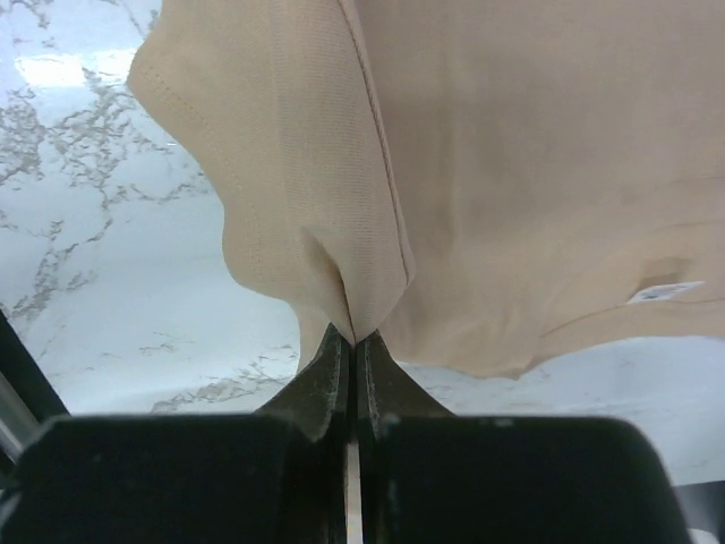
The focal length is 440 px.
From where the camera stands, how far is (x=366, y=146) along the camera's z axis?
0.396 feet

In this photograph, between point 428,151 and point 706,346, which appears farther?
point 706,346

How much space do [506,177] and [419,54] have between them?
0.067 meters

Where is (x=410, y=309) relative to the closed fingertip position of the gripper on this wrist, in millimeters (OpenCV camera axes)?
(28, -2, 78)

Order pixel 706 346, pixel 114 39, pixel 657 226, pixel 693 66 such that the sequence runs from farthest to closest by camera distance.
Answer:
1. pixel 706 346
2. pixel 657 226
3. pixel 693 66
4. pixel 114 39

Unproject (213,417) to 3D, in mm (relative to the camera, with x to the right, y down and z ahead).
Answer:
(-12, 11, 35)

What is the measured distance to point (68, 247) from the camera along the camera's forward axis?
20.1cm

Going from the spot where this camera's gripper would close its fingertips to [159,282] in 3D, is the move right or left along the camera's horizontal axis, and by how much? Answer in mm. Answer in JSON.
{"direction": "left", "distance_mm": 97}

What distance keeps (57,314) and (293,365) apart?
0.125 metres

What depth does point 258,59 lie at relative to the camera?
0.427 ft

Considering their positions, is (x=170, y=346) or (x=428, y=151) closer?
(x=428, y=151)

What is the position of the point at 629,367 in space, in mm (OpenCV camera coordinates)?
(177, 62, 289)

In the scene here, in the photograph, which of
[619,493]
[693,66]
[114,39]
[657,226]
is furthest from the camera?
[657,226]

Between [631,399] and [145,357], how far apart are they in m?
0.319

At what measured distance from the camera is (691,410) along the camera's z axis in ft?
1.065

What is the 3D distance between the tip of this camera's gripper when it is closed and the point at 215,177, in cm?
7.6

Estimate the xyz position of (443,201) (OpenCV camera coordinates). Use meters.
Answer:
(0.037, -0.032, 0.200)

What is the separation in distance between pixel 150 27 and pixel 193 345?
0.154 meters

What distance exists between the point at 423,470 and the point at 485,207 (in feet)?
0.613

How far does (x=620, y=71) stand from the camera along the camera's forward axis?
0.178m

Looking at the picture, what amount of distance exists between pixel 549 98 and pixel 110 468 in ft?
0.645

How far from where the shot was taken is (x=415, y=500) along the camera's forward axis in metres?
0.031

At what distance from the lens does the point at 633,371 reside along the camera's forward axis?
0.292m

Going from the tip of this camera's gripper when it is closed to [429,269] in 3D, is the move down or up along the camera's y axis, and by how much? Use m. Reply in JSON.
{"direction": "up", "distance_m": 0.023}

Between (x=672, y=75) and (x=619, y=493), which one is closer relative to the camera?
(x=619, y=493)

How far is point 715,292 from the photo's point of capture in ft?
0.828

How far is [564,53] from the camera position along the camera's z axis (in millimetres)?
171
